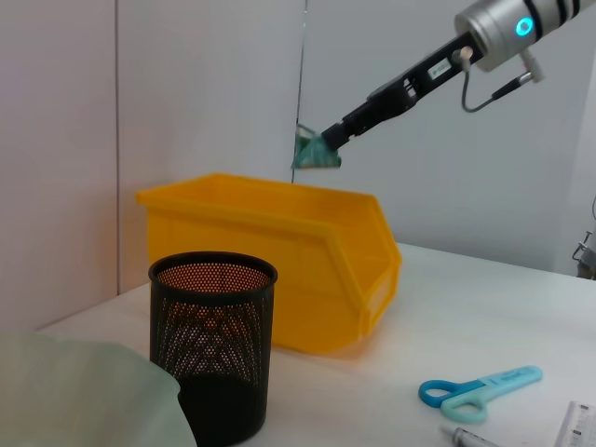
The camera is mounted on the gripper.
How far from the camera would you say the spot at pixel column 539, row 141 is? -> 29.9 in
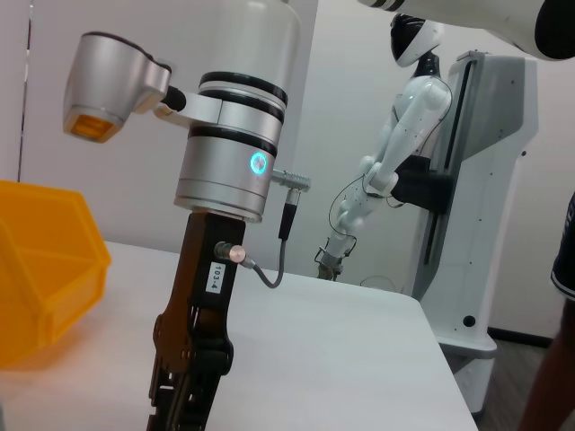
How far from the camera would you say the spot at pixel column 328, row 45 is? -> 95.4 in
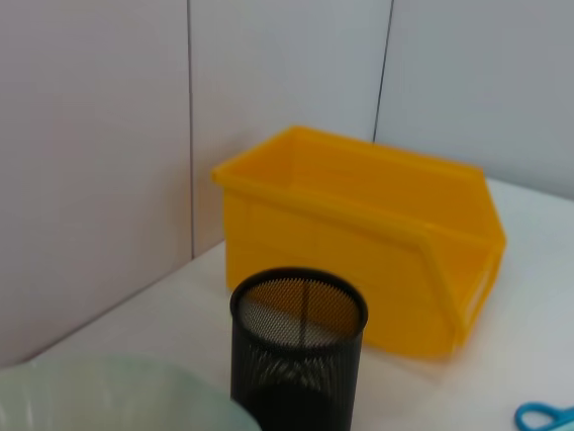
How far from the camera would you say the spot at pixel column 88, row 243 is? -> 18.4 in
